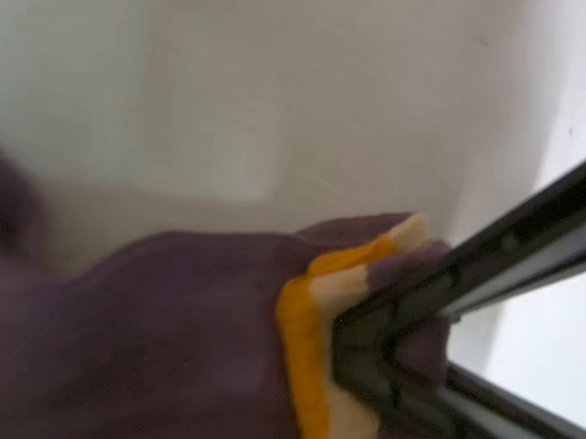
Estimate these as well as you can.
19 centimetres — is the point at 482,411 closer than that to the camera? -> yes
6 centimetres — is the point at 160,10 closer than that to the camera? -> no
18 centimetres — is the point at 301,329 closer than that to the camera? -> yes
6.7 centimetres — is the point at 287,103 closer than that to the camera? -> no
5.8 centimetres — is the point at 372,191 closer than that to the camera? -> no
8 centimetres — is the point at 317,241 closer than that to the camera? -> no
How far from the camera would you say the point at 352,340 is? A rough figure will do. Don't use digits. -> ten centimetres
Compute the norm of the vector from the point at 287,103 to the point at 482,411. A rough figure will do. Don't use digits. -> eight centimetres
